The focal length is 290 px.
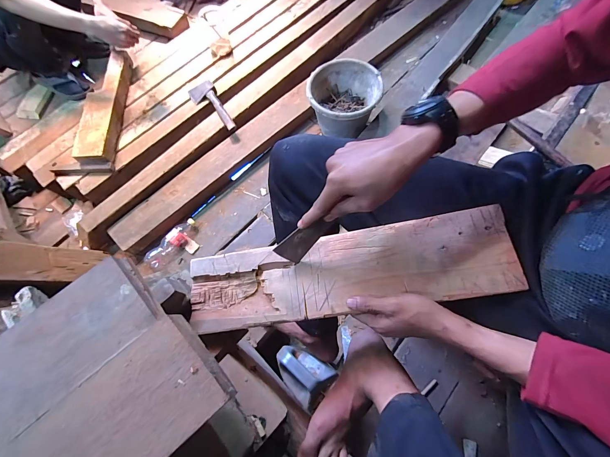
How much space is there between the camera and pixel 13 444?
282 millimetres

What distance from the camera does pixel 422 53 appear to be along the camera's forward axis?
141.5cm

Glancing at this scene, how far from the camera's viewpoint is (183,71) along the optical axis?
1222 mm

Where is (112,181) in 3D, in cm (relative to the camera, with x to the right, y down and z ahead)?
(-71.2, -17.4, 104.2)

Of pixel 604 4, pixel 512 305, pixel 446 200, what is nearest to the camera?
pixel 604 4

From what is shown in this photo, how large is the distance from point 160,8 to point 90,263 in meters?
1.26

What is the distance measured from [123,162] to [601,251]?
127.7 centimetres

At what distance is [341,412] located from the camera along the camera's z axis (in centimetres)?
46.0

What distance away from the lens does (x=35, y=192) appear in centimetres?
111.0

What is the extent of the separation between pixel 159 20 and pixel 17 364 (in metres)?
1.60

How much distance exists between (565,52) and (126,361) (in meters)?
0.57

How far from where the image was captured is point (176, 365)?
307mm

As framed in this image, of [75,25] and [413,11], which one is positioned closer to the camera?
[75,25]

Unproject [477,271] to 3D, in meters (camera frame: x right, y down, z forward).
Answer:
(0.231, 0.057, 0.394)

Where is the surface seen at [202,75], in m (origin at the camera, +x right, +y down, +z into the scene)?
(-0.437, -0.652, 1.198)

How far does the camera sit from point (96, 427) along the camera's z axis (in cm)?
28.9

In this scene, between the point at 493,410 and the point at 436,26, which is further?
the point at 436,26

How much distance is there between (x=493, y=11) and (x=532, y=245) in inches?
60.35

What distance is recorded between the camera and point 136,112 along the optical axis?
44.21 inches

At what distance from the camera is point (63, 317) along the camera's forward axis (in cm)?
32.1

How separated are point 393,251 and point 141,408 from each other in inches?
14.04

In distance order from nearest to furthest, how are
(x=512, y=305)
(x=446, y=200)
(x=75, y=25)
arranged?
(x=512, y=305), (x=446, y=200), (x=75, y=25)
